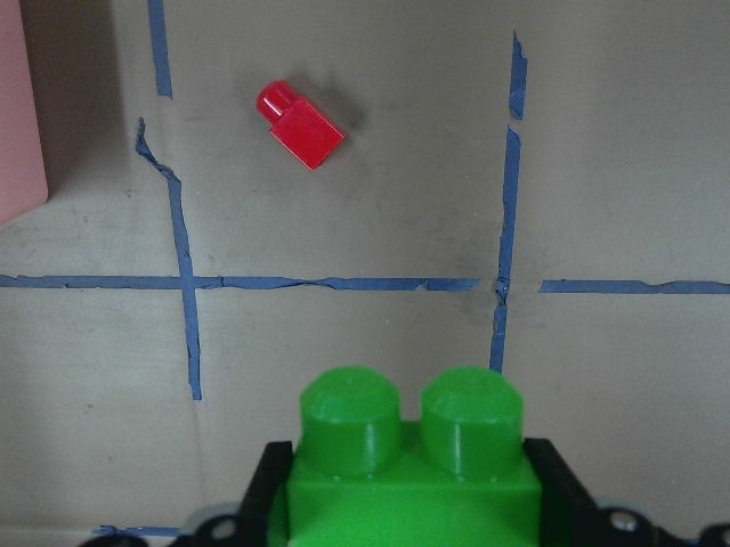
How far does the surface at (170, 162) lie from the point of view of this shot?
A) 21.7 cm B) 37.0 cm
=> B) 37.0 cm
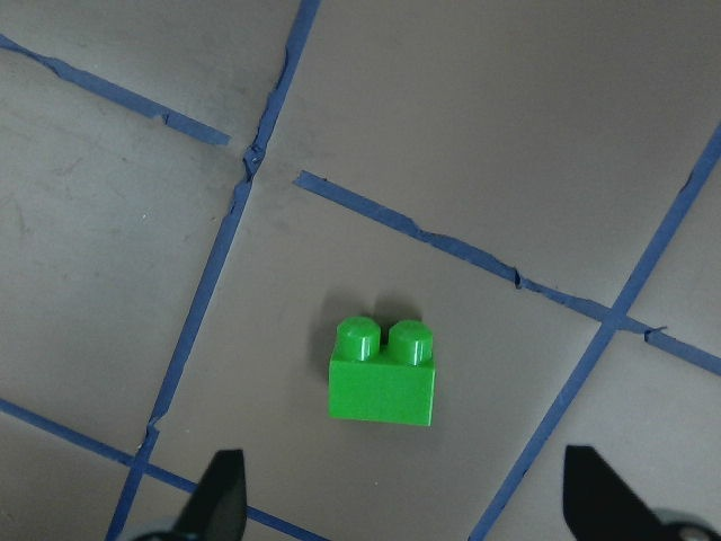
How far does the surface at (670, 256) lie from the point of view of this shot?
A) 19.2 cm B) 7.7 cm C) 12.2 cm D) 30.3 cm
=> D) 30.3 cm
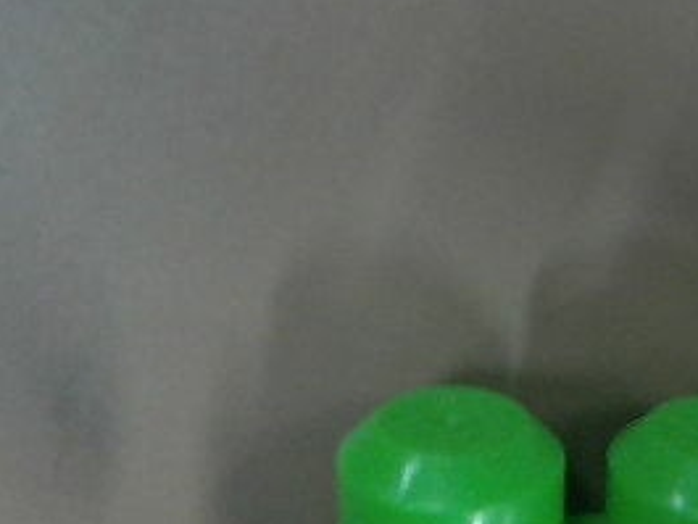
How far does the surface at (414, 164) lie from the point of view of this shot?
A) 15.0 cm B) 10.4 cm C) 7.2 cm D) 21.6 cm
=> A) 15.0 cm
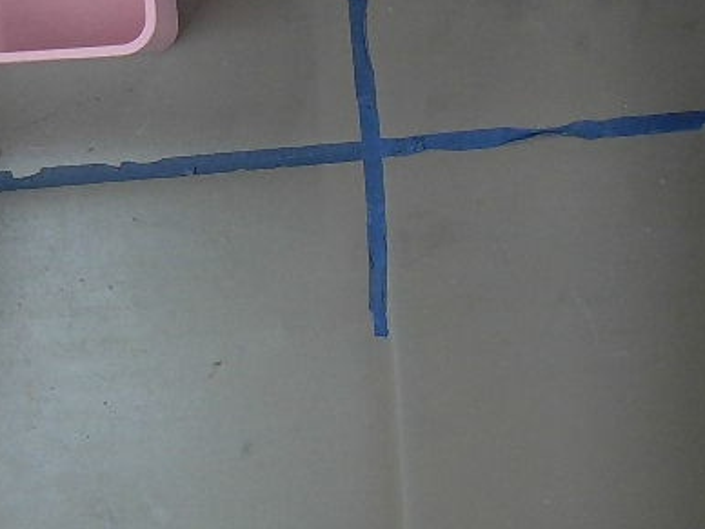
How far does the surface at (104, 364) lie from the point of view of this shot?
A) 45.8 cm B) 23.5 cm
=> A) 45.8 cm
